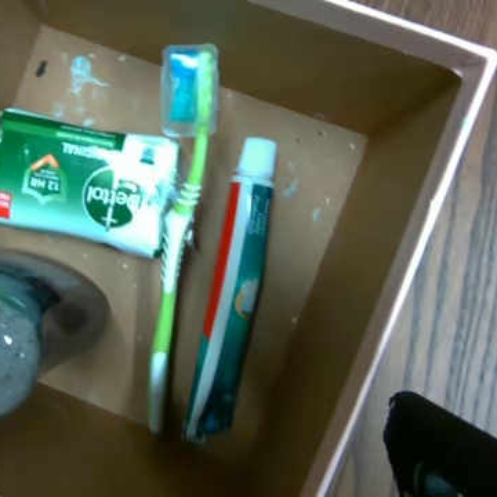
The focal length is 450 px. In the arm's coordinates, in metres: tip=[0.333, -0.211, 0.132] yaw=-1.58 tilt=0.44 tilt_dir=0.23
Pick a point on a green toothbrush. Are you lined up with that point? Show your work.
Green toothbrush: pixel (188, 97)
Where the gripper would land: (207, 316)
Gap right in the picture ≈ -0.008 m
Gap up in the picture ≈ 0.095 m
Picture right, in the arm's axes = (cos(yaw), sin(yaw)) = (cos(-1.58), sin(-1.58)) = (-0.009, -1.000)
Picture up, in the arm's axes = (-sin(yaw), cos(yaw)) = (1.000, -0.009)
Move = gap right · picture right + gap up · picture up = -0.008 · (-0.009, -1.000) + 0.095 · (1.000, -0.009) = (0.095, 0.007) m
New position = tip + move = (0.333, -0.211) + (0.095, 0.007) = (0.428, -0.204) m
Length of the move = √(0.095² + 0.007²) = 0.095 m
Lined up (within 0.02 m)? 0.095 ≥ 0.02, so no
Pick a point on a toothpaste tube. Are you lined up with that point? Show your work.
Toothpaste tube: pixel (238, 278)
Where the gripper would land: (207, 316)
Gap right in the picture ≈ 0.014 m
Gap up in the picture ≈ 0.019 m
Picture right, in the arm's axes = (cos(yaw), sin(yaw)) = (cos(-1.58), sin(-1.58)) = (-0.009, -1.000)
Picture up, in the arm's axes = (-sin(yaw), cos(yaw)) = (1.000, -0.009)
Move = gap right · picture right + gap up · picture up = 0.014 · (-0.009, -1.000) + 0.019 · (1.000, -0.009) = (0.019, -0.014) m
New position = tip + move = (0.333, -0.211) + (0.019, -0.014) = (0.352, -0.225) m
Length of the move = √(0.019² + (-0.014)²) = 0.024 m
Lined up (within 0.02 m)? 0.024 ≥ 0.02, so no
